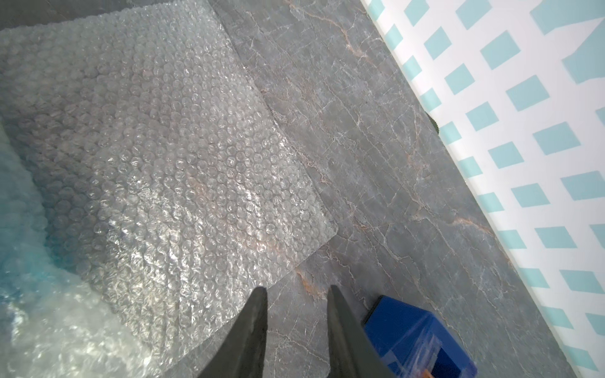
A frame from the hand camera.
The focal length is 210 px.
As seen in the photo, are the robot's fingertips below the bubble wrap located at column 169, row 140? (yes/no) Yes.
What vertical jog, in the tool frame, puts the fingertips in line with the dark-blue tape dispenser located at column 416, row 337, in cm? 9.1 cm down.
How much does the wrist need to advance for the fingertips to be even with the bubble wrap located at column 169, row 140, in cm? 14.0 cm.
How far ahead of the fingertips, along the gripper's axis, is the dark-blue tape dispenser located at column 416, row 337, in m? 0.038 m.
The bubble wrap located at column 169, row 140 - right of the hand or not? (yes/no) No.
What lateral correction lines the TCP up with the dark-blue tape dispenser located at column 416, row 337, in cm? 9.4 cm to the right.
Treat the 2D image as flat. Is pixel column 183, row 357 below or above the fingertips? Below.
